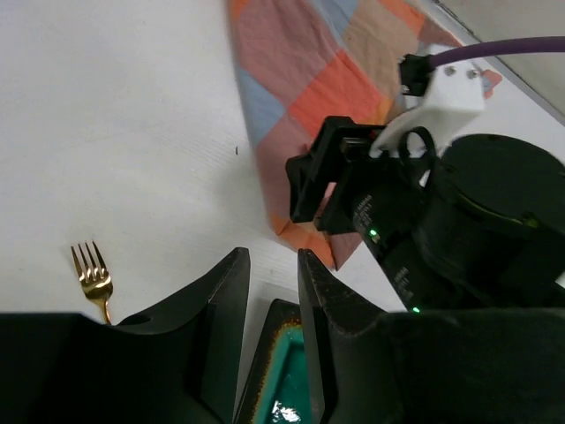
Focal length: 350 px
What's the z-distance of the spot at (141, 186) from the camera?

I'd say 327 mm.

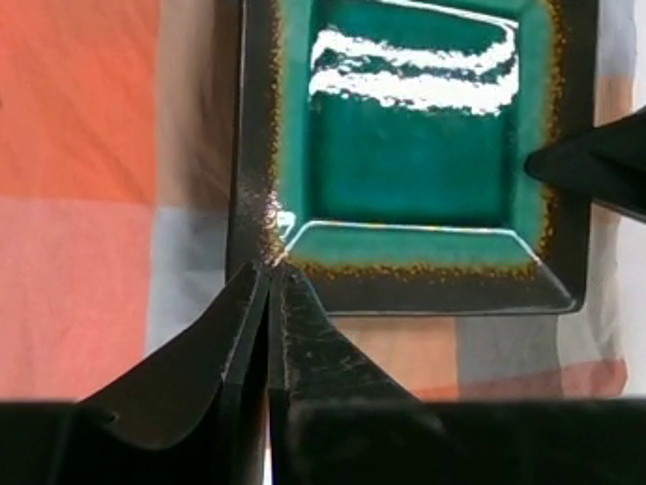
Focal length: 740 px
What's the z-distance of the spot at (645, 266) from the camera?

I'd say 589 mm.

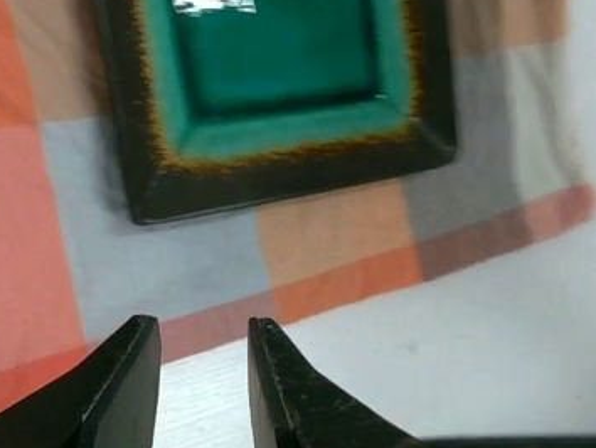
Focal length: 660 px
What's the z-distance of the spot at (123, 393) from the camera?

I'd say 98 mm.

